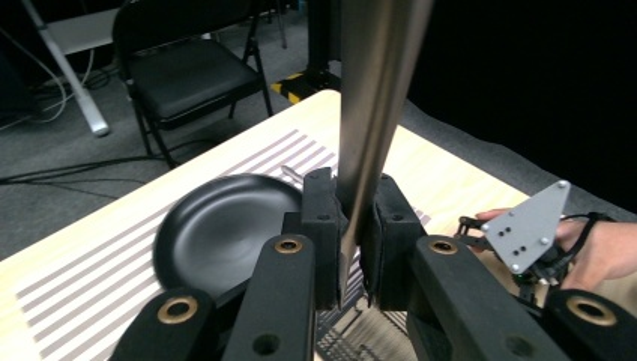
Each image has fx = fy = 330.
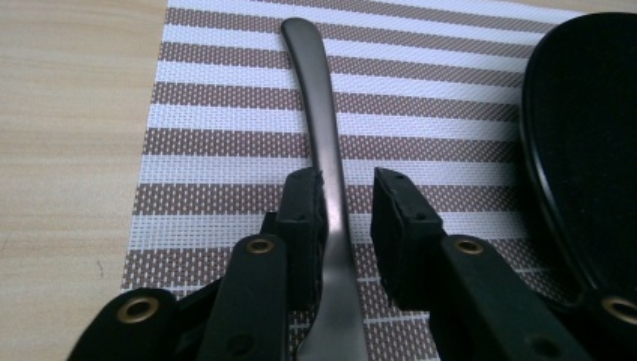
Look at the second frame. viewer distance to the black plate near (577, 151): 5.4 inches
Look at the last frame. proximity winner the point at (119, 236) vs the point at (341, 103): the point at (119, 236)
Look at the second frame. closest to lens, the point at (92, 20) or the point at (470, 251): the point at (470, 251)
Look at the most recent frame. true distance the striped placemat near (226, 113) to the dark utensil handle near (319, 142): 1.5 inches
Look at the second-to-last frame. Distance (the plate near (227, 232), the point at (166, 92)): 31.4 inches
